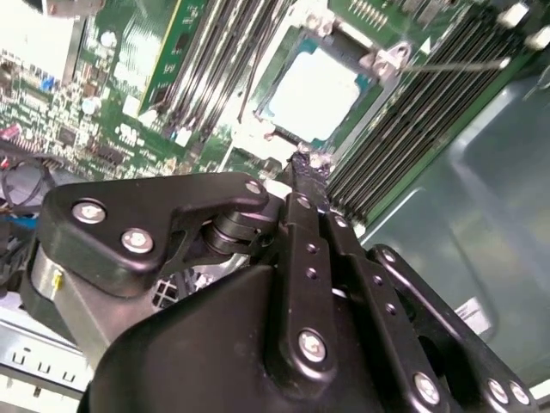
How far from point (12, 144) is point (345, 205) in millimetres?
240

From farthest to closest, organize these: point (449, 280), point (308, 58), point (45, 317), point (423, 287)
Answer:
point (308, 58), point (449, 280), point (423, 287), point (45, 317)

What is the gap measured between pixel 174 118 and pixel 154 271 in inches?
6.34

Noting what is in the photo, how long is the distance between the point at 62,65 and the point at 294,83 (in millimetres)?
139

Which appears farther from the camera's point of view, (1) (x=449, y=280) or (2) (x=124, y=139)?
(2) (x=124, y=139)

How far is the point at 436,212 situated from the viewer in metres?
0.203

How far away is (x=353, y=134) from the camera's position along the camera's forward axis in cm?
21.8

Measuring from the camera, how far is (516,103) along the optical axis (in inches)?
7.44

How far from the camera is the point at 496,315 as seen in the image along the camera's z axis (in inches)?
5.49

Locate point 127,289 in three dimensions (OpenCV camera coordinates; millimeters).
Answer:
(-30, 17, 69)

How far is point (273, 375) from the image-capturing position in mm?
60

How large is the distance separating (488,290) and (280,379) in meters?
0.128

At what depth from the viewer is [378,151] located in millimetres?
221

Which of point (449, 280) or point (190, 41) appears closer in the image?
point (449, 280)

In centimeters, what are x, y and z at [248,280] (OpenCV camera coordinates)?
(-0.6, 1.8, 8.1)

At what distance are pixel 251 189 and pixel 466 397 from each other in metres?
0.080

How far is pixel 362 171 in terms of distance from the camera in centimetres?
23.0

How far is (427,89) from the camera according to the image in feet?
0.655

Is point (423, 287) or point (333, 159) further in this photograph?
point (333, 159)

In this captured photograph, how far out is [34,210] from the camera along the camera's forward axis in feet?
0.818

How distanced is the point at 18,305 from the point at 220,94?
0.648ft

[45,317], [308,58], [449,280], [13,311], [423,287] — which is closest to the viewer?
[45,317]

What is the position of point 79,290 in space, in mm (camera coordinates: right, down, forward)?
(-39, 17, 67)
